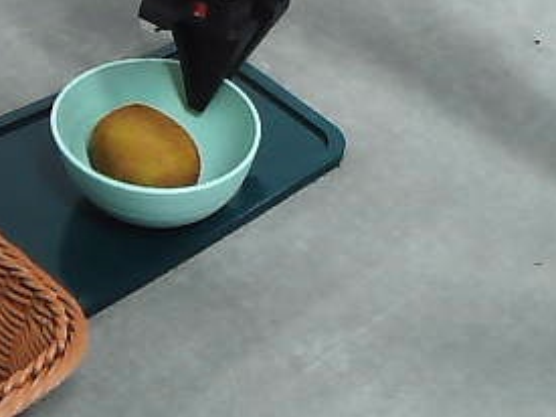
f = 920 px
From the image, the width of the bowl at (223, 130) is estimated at 0.119 m.
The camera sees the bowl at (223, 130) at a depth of 0.579 m.
